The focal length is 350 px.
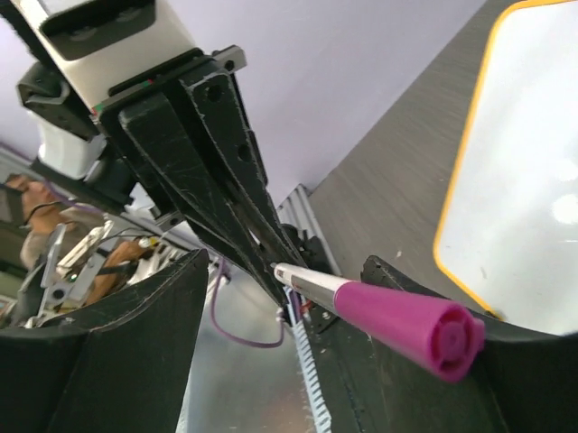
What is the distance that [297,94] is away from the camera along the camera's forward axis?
749 millimetres

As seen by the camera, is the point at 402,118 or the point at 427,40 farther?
the point at 427,40

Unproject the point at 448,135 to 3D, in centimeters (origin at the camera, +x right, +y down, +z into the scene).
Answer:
(25.0, -12.7, 55.5)

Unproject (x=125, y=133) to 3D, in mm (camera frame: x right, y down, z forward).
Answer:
(-76, -38, 164)

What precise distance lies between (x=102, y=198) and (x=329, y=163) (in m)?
0.52

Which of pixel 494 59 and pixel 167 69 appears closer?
pixel 167 69

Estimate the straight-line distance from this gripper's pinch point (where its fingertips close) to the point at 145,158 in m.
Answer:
0.09

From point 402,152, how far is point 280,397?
0.46 metres

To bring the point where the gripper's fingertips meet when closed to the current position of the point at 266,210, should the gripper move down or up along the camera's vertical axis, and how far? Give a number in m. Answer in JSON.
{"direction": "up", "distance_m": 0.021}

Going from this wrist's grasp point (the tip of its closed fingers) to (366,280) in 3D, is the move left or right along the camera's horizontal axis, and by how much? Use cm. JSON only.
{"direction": "right", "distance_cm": 3.1}

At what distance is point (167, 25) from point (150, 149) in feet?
0.19

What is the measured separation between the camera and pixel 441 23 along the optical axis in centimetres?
70.6

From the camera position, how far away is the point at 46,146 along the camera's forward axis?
39.8 centimetres

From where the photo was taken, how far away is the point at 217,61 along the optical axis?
165 millimetres

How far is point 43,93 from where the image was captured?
0.837ft

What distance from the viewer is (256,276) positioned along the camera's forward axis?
189mm

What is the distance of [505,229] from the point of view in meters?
0.33

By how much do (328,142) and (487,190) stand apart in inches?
19.83

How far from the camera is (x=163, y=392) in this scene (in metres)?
0.10

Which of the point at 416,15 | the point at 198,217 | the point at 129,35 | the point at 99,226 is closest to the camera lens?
the point at 129,35

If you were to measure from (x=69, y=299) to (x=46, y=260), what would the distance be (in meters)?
0.09

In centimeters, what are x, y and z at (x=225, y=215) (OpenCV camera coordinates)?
(-3.3, 0.0, 17.8)

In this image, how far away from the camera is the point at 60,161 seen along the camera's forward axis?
0.42 m

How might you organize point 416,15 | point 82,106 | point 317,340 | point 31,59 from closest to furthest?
point 82,106 → point 317,340 → point 31,59 → point 416,15

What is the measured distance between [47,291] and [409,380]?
2.228 feet

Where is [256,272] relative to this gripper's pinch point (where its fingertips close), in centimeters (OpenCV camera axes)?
(-1.5, 1.2, 3.8)
